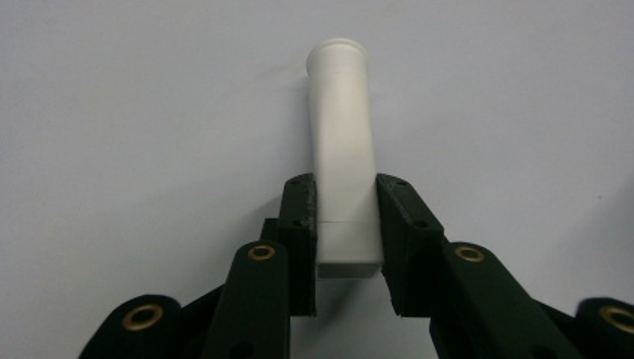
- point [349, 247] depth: 91 millimeters
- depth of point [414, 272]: 75 millimeters
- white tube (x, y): [341, 142]
